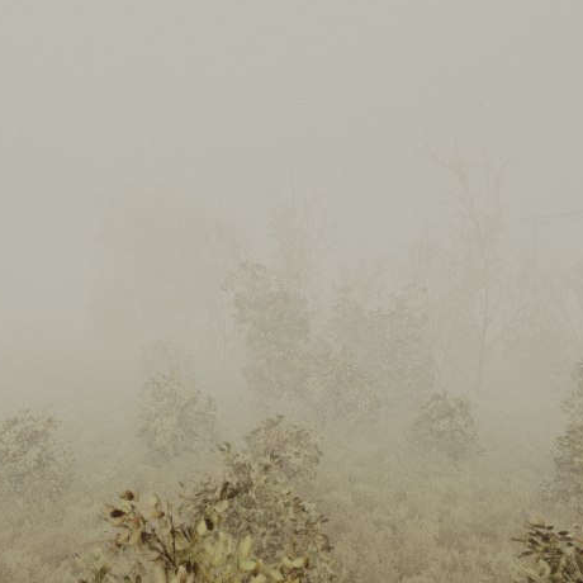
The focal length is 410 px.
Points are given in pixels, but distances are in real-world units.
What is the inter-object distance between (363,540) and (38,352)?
102 ft

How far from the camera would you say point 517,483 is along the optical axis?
1037cm

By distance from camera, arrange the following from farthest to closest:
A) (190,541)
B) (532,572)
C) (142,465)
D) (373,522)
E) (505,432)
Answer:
(505,432), (142,465), (373,522), (532,572), (190,541)

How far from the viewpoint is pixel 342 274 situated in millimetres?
26659

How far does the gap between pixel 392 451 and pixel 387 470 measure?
126 cm

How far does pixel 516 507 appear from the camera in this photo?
883cm

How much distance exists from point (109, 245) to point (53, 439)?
2948 cm

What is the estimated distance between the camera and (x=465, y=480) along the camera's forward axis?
34.3ft

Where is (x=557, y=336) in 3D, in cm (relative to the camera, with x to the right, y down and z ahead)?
(1494, 266, 2390)

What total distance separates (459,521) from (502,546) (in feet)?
3.64

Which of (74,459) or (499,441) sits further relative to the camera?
(499,441)

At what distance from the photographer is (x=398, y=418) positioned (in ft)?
54.0

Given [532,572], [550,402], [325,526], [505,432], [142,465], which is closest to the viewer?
[532,572]

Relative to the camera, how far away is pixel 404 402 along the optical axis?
780 inches

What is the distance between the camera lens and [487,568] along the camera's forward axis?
24.4 feet

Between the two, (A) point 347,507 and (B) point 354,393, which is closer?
(A) point 347,507

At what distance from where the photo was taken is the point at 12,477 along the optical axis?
29.0ft

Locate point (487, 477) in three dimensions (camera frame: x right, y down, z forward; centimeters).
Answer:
(532, 512, 1123)

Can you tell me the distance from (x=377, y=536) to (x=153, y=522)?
4400 millimetres

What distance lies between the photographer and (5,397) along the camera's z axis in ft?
58.8

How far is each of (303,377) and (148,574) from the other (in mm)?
9818

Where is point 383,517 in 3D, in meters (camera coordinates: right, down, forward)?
(1.99, 4.98, 8.79)

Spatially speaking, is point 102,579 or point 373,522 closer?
point 102,579
